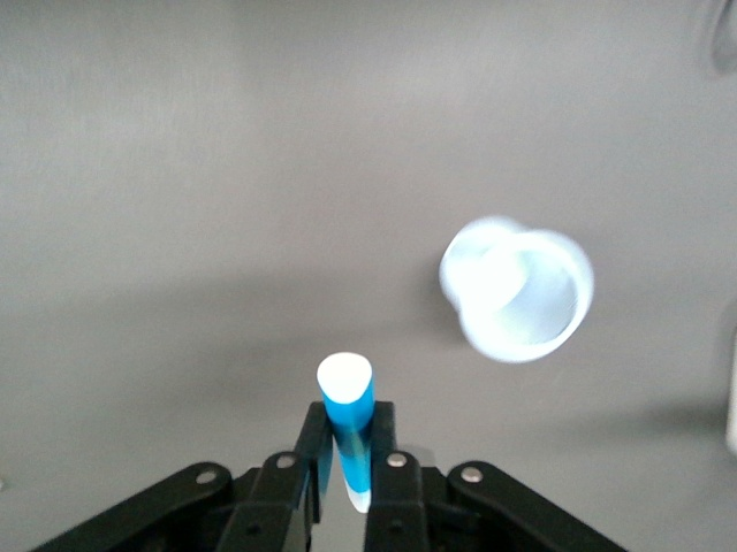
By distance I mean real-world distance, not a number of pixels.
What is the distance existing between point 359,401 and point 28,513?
541mm

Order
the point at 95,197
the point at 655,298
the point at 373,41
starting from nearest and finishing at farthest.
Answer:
the point at 373,41, the point at 95,197, the point at 655,298

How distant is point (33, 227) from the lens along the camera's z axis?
38.5 centimetres

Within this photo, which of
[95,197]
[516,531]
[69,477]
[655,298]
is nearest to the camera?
[516,531]

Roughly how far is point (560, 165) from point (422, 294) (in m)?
0.164

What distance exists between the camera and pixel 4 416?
0.436m

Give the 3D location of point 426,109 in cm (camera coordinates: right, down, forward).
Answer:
(4.5, -13.8, 36.5)

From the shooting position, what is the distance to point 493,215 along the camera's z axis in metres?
0.390

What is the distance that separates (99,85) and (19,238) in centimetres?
15.4

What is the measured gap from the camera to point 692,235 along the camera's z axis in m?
0.398

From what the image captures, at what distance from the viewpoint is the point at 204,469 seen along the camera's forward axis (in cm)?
11.1

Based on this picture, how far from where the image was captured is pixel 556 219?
1.286 feet

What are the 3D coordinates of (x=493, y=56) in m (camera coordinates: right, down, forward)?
(0.098, -0.177, 0.355)

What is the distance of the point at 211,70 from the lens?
13.90 inches

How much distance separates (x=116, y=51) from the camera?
1.140ft

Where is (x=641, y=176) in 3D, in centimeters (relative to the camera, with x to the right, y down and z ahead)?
(23.5, -8.8, 38.3)

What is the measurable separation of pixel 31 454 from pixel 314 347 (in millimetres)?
314

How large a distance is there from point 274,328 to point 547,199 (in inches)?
10.67

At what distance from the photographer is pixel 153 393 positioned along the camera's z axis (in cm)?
43.2

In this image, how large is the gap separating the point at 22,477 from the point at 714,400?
0.712 meters

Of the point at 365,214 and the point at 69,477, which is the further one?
the point at 69,477

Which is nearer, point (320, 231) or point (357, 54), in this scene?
point (357, 54)
